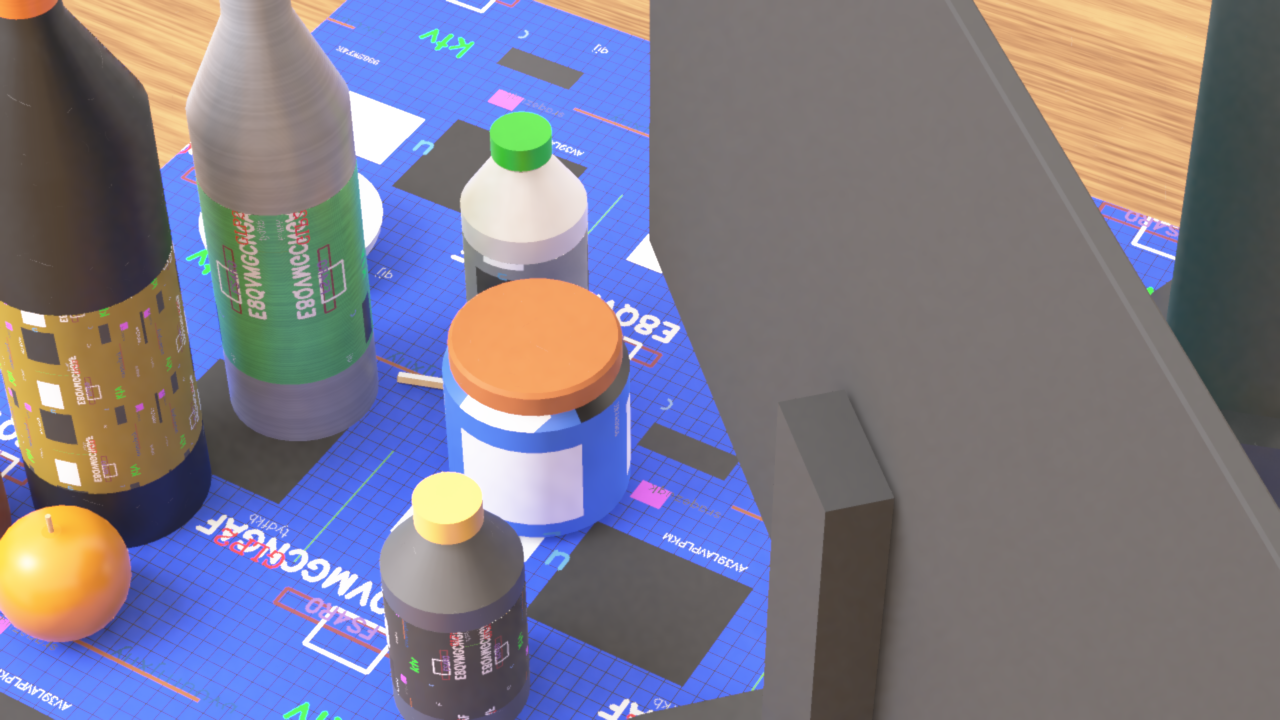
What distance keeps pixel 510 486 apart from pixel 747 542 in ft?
0.394

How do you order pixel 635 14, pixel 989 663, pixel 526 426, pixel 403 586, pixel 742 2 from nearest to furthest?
pixel 989 663 < pixel 742 2 < pixel 403 586 < pixel 526 426 < pixel 635 14

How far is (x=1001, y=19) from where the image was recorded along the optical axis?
9.644 feet

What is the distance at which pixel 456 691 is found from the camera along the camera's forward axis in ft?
3.749

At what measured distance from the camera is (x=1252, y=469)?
615mm

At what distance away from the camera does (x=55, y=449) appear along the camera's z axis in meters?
1.205

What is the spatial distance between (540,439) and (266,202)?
16.7 cm

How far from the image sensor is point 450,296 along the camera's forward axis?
1379 mm

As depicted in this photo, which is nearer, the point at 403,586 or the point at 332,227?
the point at 403,586

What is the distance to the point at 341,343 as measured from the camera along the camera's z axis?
1269 millimetres

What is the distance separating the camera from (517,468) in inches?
47.85

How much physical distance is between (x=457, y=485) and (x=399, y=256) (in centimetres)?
31.9

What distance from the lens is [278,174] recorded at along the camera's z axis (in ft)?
3.877

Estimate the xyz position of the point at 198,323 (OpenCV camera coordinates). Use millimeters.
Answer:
(-232, -19, 1364)

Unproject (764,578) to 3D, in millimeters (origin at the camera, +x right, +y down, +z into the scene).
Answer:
(59, 104, 1237)

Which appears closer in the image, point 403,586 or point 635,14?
point 403,586

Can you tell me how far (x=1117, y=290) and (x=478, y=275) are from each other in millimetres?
658

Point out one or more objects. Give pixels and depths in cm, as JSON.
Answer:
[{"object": "jar", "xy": [539, 404], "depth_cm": 119.0}]
